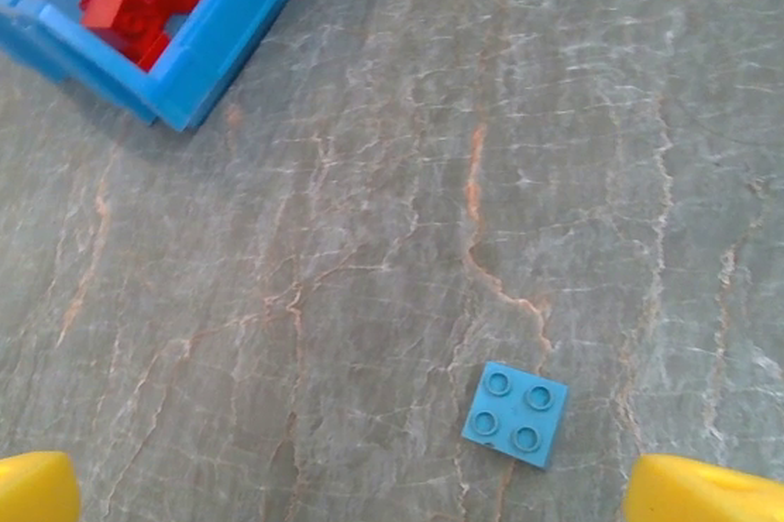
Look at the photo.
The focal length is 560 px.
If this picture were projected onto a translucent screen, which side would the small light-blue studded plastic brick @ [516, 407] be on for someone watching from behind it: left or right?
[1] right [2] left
2
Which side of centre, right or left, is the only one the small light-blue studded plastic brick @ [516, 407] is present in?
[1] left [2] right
2
